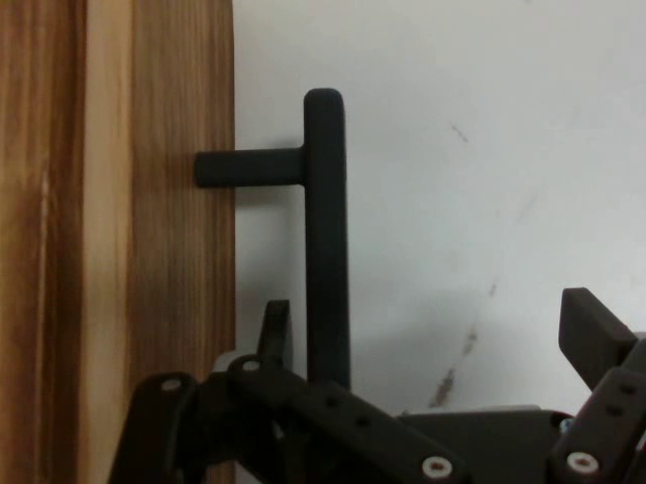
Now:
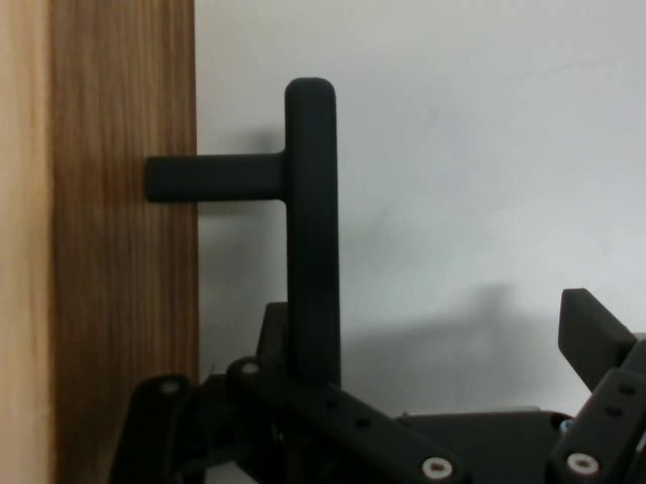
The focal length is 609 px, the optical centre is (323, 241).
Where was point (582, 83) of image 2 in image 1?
out of view
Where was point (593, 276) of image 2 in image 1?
out of view
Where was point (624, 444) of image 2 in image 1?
on the gripper
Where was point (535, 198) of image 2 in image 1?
out of view
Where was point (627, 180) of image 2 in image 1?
out of view
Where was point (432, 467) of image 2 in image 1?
on the gripper
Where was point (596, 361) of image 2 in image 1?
on the gripper
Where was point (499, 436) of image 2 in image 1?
on the gripper
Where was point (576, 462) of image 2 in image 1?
on the gripper
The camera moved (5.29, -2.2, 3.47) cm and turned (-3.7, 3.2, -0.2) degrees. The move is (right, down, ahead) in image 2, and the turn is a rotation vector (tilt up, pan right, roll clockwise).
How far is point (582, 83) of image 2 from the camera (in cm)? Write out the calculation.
Same point in image 1: out of view, so can't triangulate
Depth ~ 22.2 cm
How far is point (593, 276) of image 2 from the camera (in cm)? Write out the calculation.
Same point in image 1: out of view, so can't triangulate
Depth ~ 21.9 cm
